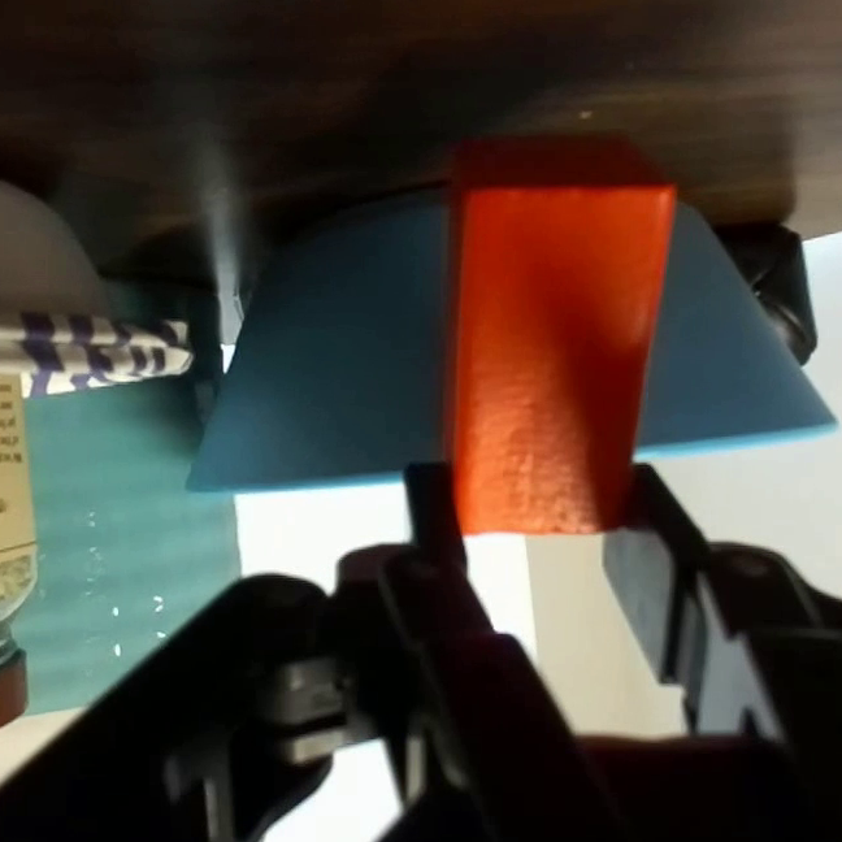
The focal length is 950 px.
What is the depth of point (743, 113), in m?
0.187
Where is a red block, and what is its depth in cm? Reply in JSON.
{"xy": [561, 218], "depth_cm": 13.6}
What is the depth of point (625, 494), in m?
0.156
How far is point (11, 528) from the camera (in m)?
0.204
